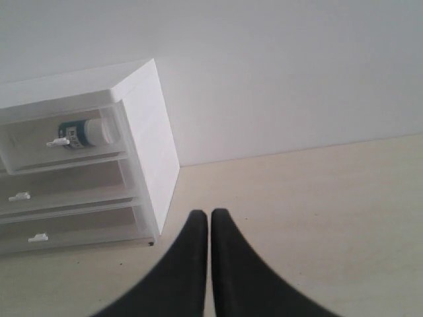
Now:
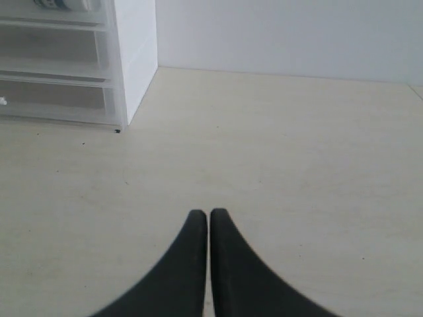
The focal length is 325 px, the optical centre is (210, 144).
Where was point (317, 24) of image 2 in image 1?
[319, 99]
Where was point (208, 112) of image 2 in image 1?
[235, 204]
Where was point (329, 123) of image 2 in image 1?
[358, 191]
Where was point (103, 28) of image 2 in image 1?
[125, 156]
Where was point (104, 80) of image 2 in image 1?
[132, 198]
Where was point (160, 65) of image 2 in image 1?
[182, 166]
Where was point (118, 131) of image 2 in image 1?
[152, 244]
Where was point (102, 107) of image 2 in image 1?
[134, 223]
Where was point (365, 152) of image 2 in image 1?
[404, 217]
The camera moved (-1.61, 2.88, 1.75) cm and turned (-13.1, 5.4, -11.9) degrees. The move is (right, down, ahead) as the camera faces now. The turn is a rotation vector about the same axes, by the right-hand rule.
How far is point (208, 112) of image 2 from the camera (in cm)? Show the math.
Match in image 1: (235, 204)
Lens distortion: small
Corrected for the turn = (235, 204) rotated by (13.1, -5.4, 11.9) degrees = (199, 130)
Shift in y = 130 - 112 = 18 px
Pixels from centre = 130 - 144 = -14 px
Depth = (focal length * move down - pixels from centre * move ahead) / shift = (325 * 2.88 - (-14) * 1.75) / 18 = (936 - (-24.5)) / 18 = 960.5 / 18 = 53.4 cm
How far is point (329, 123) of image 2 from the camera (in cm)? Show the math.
Match in image 1: (358, 191)
Lens distortion: small
Corrected for the turn = (358, 191) rotated by (13.1, -5.4, 11.9) degrees = (316, 141)
Shift in y = 141 - 123 = 18 px
Pixels from centre = 141 - 144 = -3 px
Depth = (focal length * move down - pixels from centre * move ahead) / shift = (325 * 2.88 - (-3) * 1.75) / 18 = (936 - (-5.25)) / 18 = 941.25 / 18 = 52.3 cm
